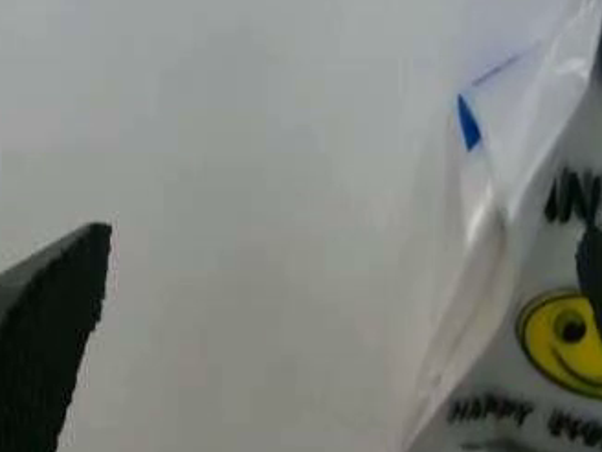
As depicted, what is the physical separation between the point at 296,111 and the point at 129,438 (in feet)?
0.812

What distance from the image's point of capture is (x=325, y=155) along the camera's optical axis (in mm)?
456

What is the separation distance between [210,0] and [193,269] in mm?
153

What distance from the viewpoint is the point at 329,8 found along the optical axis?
1.426 ft

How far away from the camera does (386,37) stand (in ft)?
1.448

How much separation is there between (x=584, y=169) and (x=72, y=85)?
39.1 cm

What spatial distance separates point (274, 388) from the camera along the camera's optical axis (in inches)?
19.42

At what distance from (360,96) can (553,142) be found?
137 millimetres

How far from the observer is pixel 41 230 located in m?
0.457

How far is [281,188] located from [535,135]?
7.18 inches

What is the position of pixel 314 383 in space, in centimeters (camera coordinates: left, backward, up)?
(-1.1, -49.4, -9.8)

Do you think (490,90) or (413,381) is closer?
(490,90)

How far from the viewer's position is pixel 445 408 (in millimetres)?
480

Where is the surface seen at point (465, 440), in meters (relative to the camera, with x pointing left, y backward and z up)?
(-0.137, -0.495, -0.134)

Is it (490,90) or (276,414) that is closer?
(490,90)

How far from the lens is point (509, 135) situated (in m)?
0.391

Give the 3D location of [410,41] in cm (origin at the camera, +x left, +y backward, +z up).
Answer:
(-8.0, -44.2, 10.1)

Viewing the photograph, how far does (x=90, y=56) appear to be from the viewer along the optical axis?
0.433 metres

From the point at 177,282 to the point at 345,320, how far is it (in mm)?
137

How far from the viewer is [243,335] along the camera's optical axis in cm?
48.2
